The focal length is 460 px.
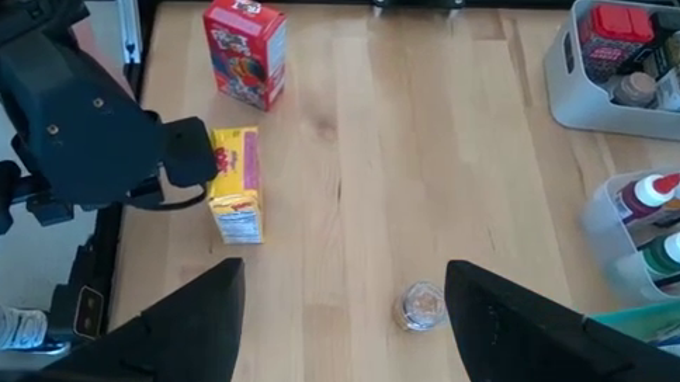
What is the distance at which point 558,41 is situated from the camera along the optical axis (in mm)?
591

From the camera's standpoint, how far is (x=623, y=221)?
0.476m

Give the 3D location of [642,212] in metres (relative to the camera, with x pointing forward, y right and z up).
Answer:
(0.460, 0.291, -0.021)

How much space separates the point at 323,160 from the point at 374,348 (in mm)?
214

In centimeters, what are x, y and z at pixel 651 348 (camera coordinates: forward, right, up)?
(6.8, 4.5, -2.3)

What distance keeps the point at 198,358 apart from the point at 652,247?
0.491m

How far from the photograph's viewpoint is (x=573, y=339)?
0.069m

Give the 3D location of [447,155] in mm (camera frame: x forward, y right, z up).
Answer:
(550, 125, 42)

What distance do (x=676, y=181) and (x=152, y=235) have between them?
0.508 meters

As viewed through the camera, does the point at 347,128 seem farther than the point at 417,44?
No

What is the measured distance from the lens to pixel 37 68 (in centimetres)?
19.6

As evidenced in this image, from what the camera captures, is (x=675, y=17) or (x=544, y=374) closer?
(x=544, y=374)

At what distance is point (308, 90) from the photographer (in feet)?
1.869

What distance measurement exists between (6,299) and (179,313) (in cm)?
145.8

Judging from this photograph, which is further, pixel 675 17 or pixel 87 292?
pixel 675 17

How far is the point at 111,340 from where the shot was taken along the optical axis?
0.209 feet

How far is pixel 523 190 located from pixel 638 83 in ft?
0.583

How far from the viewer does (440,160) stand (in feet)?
1.793

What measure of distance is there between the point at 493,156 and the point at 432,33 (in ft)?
0.646

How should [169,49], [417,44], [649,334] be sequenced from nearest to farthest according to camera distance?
[649,334] < [169,49] < [417,44]

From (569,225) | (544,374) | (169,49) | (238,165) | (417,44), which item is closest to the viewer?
(544,374)

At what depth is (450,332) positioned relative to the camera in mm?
462

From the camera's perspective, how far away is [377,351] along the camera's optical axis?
446mm
